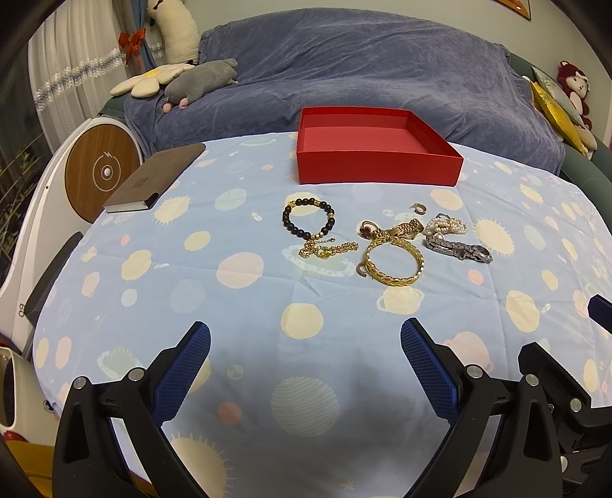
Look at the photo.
Locate the silver watch and estimate the distance from the camera (cm).

[459, 249], 21.9 centimetres

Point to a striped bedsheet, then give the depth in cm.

There isn't a striped bedsheet in this view.

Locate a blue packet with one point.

I don't see the blue packet anywhere in the frame.

Tell me how far into the scene the blue cover near [363, 64] sits, measured from the camera. Use cm.

Close to 87.1 centimetres.

What is the true 3D distance from the spot at [336, 57] to the spot at [232, 87]? Use cm.

Around 54.9 centimetres, point to point.

is there a brown notebook here

yes

Find the open red box and give the pixel.

[377, 163]

